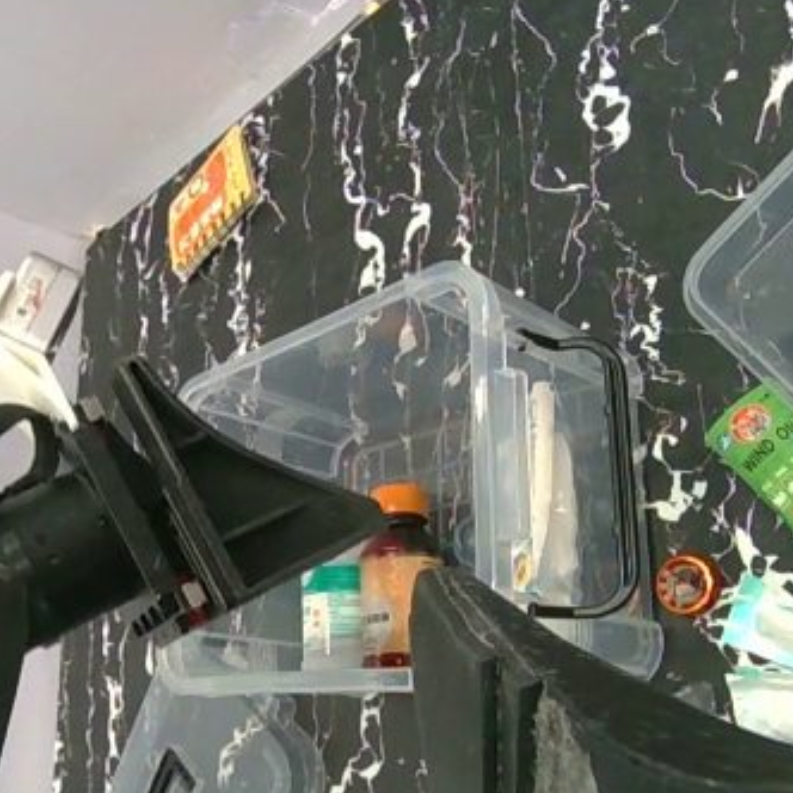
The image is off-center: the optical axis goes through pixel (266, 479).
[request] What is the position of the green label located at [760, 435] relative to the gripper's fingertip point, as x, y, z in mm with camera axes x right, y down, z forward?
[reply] (198, -33, 209)
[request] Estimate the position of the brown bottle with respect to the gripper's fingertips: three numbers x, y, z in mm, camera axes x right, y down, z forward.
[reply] (72, 21, 322)
